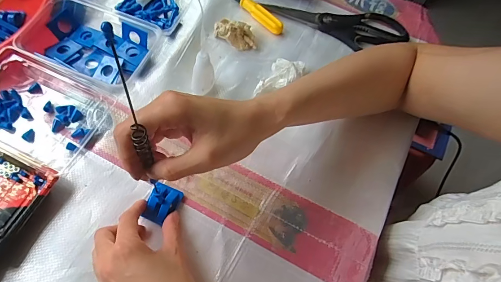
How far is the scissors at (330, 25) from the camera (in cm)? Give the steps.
Edge pixels: (269, 11), (399, 22)
Physical size parallel to the image plane ~ 19.5 cm
Size in the image = sqrt((399 - 269)**2 + (22 - 11)**2) = 130 px
Focal length ~ 320 px
Distance = focal length * physical size / size in the image = 320 * 19.5 / 130 = 48.0 cm
